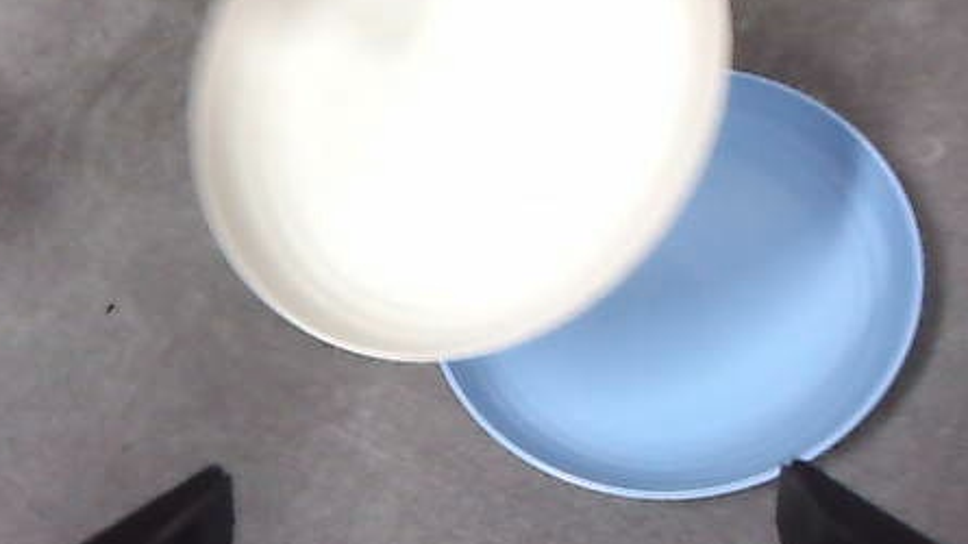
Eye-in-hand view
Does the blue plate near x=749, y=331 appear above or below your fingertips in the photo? Above.
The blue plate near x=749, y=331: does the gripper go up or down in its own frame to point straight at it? Down.
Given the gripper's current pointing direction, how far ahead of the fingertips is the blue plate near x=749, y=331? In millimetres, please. 260 millimetres.
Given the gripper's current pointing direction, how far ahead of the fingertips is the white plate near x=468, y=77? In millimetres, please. 253 millimetres.
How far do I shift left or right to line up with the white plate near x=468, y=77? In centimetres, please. Left by 1.3 centimetres.
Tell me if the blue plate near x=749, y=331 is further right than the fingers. Yes.
